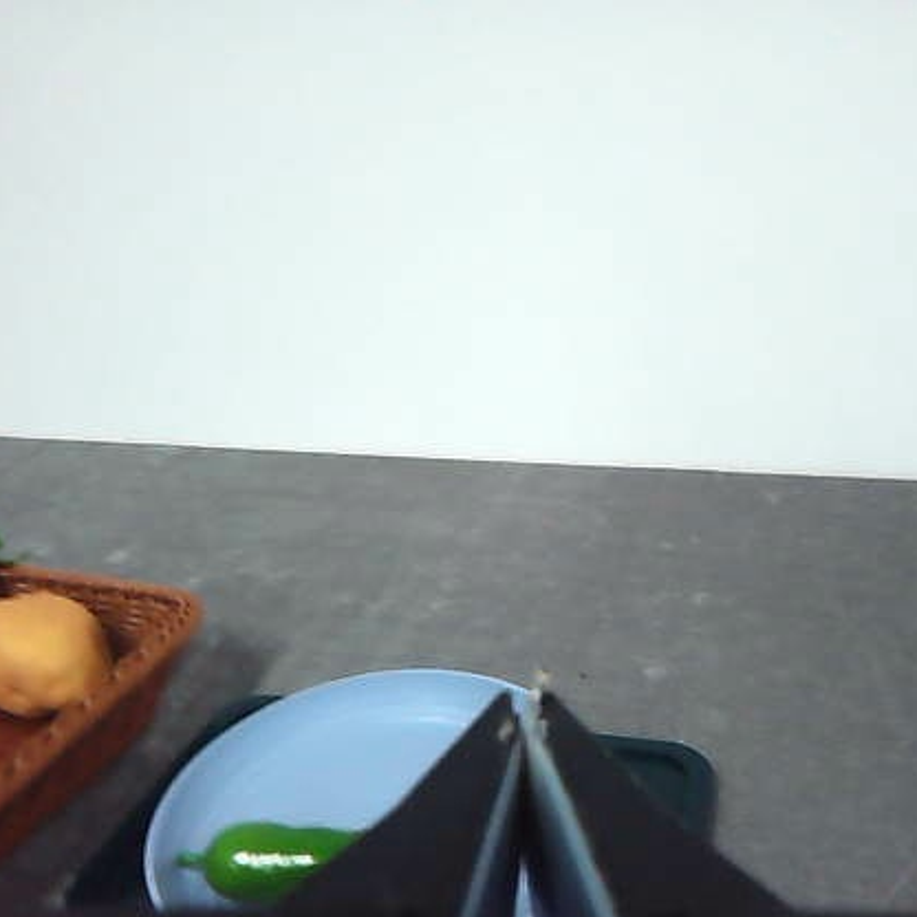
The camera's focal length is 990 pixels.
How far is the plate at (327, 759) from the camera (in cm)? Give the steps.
Physical size: about 18.0 cm
Opposite edges: (143, 869), (474, 674)
Size in the image = sqrt((474 - 143)^2 + (869 - 674)^2) = 384 px
Distance from the camera = focal length * physical size / size in the image = 990 * 18.0 / 384 = 46.4 cm
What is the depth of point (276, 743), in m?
0.494
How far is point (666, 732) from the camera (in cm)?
51.6
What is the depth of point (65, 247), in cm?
85.0
